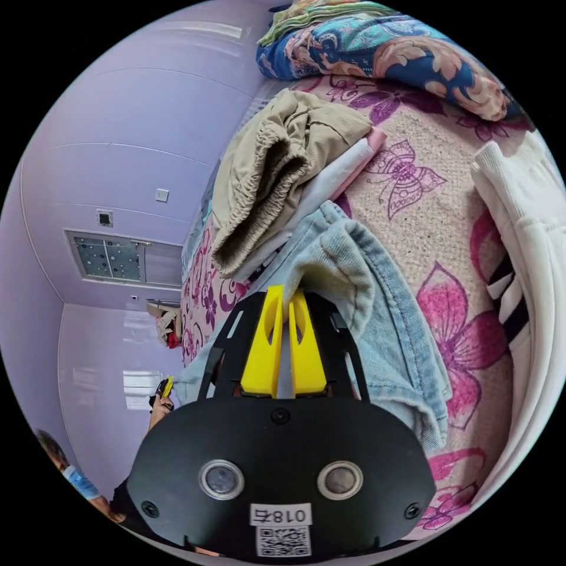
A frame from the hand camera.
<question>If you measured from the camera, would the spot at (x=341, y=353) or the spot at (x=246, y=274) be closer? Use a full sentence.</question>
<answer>Of the two, the spot at (x=341, y=353) and the spot at (x=246, y=274), the one nearest the camera is the spot at (x=341, y=353).</answer>
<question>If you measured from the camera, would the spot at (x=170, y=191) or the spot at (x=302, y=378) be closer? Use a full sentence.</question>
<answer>Of the two, the spot at (x=170, y=191) and the spot at (x=302, y=378), the one nearest the camera is the spot at (x=302, y=378).</answer>
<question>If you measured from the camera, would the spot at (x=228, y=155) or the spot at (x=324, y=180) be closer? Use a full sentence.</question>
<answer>Of the two, the spot at (x=228, y=155) and the spot at (x=324, y=180), the one nearest the camera is the spot at (x=324, y=180).</answer>
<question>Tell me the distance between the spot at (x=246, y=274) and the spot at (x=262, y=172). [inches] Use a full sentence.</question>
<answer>A straight line from the spot at (x=246, y=274) to the spot at (x=262, y=172) would be 6.1 inches long.</answer>
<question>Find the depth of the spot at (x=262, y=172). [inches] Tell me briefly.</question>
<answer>The depth of the spot at (x=262, y=172) is 5.2 inches.</answer>
